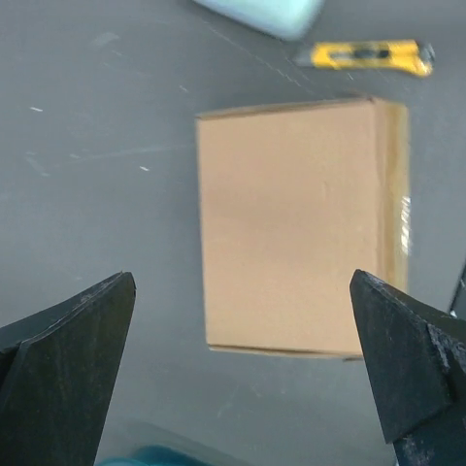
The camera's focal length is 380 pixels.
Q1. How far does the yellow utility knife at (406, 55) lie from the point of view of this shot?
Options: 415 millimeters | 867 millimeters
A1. 415 millimeters

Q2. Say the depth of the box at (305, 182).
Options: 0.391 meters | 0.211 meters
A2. 0.391 meters

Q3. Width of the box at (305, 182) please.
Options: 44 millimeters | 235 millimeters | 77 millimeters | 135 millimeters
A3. 235 millimeters

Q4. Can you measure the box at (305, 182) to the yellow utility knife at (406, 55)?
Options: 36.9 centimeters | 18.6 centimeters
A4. 18.6 centimeters

